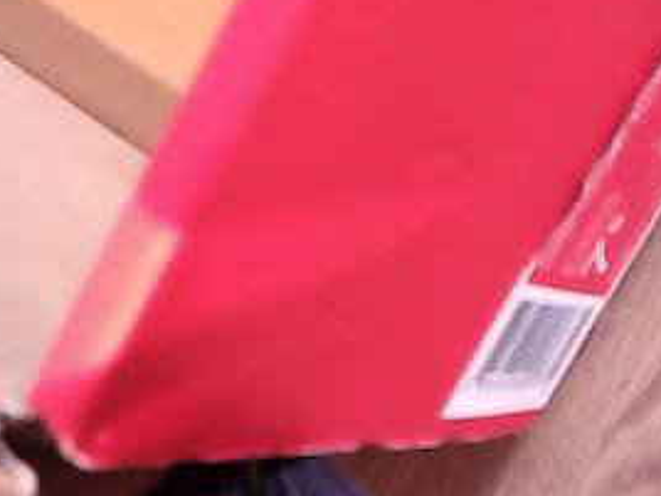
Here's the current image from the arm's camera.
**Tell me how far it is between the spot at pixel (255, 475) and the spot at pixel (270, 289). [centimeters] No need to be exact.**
approx 3 centimetres

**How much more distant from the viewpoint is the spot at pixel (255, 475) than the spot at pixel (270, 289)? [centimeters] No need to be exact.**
It's 2 centimetres deeper.

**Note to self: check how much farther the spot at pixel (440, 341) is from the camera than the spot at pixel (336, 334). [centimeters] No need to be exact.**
The gap is 2 centimetres.

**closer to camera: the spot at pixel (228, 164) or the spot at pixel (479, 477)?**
The spot at pixel (228, 164) is the nearer one.

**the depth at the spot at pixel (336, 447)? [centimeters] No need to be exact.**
12 centimetres, roughly.

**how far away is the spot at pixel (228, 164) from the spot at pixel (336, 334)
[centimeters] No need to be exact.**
3 centimetres or so.

